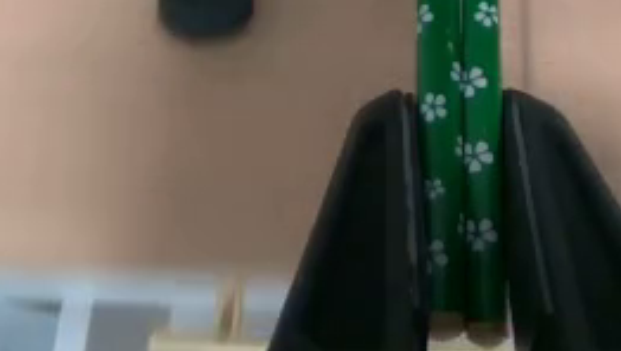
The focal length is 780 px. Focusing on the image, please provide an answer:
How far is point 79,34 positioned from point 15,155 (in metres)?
0.03

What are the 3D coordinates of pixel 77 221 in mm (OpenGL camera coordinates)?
(-51, -10, -179)

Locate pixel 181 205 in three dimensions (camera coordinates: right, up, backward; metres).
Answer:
(-0.028, -0.006, -0.177)

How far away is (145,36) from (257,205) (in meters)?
0.05

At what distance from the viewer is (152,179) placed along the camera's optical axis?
0.588 feet

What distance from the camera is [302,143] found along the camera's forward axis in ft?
0.58

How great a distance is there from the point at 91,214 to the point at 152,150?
19 mm

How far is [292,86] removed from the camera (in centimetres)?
18.0

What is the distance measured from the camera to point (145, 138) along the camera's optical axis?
182 millimetres

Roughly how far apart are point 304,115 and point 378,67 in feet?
0.07

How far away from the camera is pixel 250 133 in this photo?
7.04 inches

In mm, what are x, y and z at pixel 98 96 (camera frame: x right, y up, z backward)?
(-48, 19, -186)

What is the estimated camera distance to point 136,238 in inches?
6.94

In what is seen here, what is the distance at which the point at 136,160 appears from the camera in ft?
0.59

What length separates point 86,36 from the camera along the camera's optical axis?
0.19 metres

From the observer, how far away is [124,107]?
184mm
